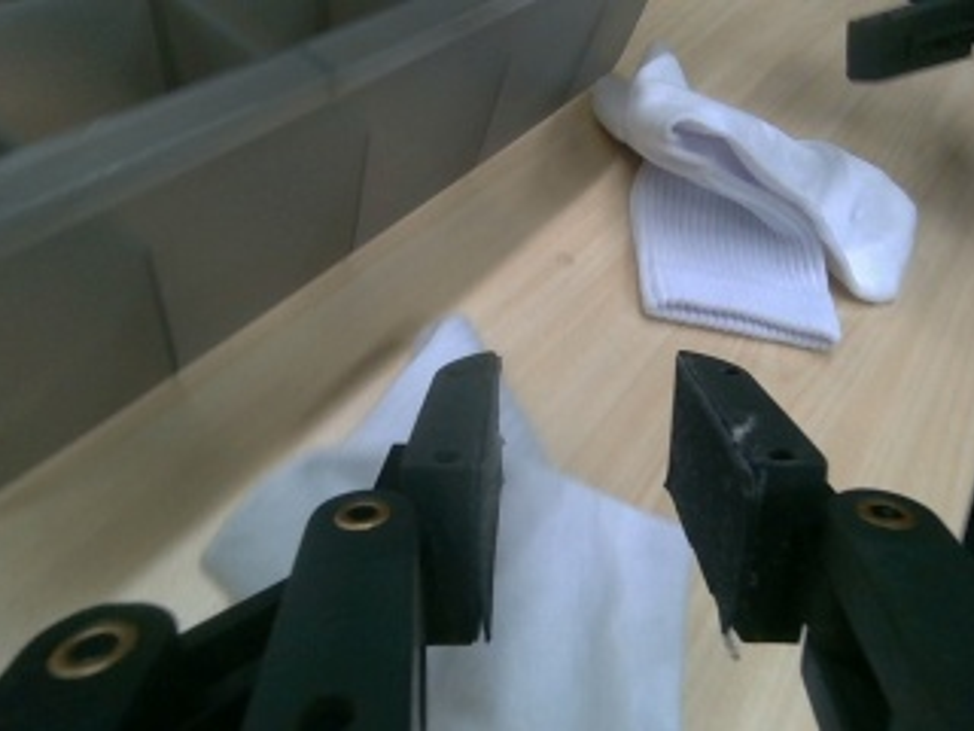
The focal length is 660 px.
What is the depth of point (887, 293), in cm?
25.1
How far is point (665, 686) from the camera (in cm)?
15.4
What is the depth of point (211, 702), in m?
0.059
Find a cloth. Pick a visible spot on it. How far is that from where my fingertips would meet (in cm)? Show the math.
Where the fingertips would meet: pixel (580, 409), depth ≈ 11.4 cm
Cloth: pixel (805, 211), depth ≈ 23.2 cm
Ahead = object depth − fingertip depth = 23.2 − 11.4 = 11.8 cm
Right of the fingertips ≈ 8.9 cm
Down from the fingertips ≈ -6.2 cm
Straight-line distance = √(ahead² + right² + down²) = √(11.8² + 8.9² + (-6.2)²) = 16.0 cm
